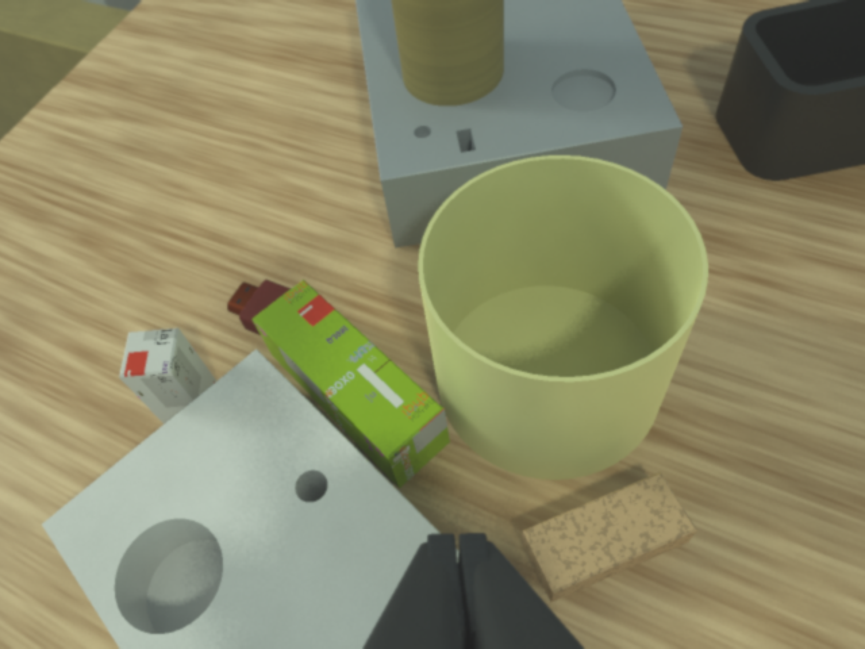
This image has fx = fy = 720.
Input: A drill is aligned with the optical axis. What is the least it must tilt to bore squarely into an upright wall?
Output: around 57°
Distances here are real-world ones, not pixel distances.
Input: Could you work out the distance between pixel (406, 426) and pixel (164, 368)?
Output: around 3.4 inches
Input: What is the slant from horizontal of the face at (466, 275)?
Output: around 90°
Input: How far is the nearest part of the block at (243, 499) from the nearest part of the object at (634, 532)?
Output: around 0.6 inches
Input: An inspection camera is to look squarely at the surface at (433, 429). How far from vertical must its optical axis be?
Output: around 89°
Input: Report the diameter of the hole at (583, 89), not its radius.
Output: around 1.0 inches
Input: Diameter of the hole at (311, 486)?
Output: around 0.4 inches
